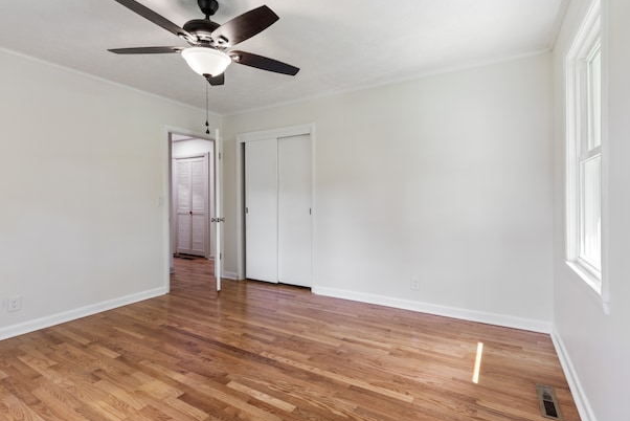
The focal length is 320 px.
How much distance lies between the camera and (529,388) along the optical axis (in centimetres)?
194

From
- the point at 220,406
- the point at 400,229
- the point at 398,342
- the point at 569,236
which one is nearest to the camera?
the point at 220,406

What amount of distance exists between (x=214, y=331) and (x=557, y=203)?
3.07 metres

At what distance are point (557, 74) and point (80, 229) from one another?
4.49m

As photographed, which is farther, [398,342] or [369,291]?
[369,291]

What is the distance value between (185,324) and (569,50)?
12.1 feet

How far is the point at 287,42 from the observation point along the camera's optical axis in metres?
2.57

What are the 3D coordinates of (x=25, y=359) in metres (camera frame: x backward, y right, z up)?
(-2.35, -2.12, -1.10)

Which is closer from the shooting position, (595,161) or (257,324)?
(595,161)

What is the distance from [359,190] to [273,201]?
1319mm

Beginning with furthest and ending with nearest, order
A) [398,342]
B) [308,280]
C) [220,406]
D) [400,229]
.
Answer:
[308,280]
[400,229]
[398,342]
[220,406]

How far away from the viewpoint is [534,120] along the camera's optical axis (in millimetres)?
2738

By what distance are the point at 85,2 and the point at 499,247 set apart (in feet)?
12.0

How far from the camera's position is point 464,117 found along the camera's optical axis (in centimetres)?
303

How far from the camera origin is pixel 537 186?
8.98ft

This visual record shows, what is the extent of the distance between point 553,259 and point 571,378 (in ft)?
3.55

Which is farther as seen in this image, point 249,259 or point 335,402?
point 249,259

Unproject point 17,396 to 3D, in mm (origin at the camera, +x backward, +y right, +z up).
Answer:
(-1913, -1777, -1110)

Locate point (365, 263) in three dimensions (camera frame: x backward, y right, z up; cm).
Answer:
(-361, 58, -60)

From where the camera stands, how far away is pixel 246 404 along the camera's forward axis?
71.2 inches

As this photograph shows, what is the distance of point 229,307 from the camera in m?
3.48

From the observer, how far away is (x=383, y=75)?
3261mm

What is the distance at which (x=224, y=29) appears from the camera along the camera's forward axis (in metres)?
1.82
